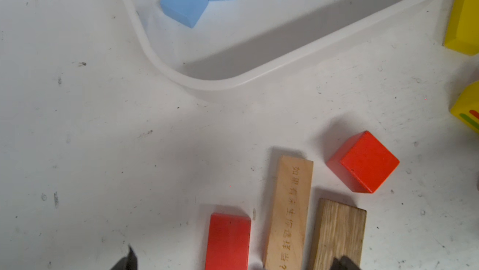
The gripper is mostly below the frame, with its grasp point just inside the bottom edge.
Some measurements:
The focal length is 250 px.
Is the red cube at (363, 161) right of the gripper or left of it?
right
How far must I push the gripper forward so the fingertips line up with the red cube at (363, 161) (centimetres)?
8
